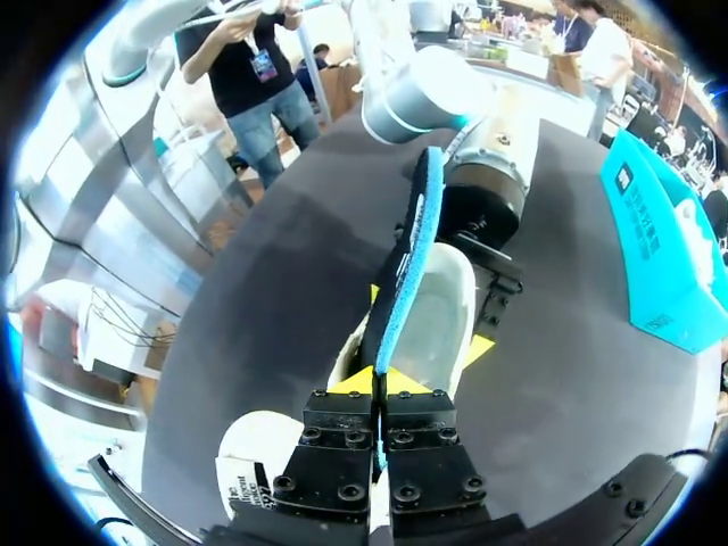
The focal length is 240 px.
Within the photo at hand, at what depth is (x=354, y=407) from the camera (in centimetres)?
7.9

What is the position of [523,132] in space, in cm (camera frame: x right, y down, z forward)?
(16.8, -17.3, 20.4)

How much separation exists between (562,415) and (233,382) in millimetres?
385

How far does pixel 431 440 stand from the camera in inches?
2.57

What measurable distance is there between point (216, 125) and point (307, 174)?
2.391 metres

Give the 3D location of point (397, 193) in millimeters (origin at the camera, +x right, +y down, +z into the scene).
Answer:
(26, -128, 340)

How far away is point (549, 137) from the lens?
0.402 meters

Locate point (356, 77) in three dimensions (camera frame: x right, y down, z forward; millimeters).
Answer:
(-167, -1424, 1237)

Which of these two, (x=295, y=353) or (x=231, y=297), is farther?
(x=231, y=297)

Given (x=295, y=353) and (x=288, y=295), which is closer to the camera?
(x=295, y=353)

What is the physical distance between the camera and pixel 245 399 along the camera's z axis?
0.225 m

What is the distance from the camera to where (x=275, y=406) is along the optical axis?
22.0 centimetres

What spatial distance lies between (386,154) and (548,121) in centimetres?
53.2

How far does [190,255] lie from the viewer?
52.3cm

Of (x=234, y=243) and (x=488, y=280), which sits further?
(x=234, y=243)

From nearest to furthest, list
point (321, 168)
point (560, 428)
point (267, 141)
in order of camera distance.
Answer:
point (560, 428), point (321, 168), point (267, 141)

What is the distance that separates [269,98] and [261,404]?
1.016m

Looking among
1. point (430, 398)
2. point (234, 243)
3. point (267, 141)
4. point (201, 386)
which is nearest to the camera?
point (430, 398)

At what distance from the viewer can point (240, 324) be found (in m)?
0.272

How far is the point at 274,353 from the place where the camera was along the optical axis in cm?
25.0

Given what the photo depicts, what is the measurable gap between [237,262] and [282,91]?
848 millimetres

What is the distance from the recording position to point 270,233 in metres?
0.338

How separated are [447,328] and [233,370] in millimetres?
257
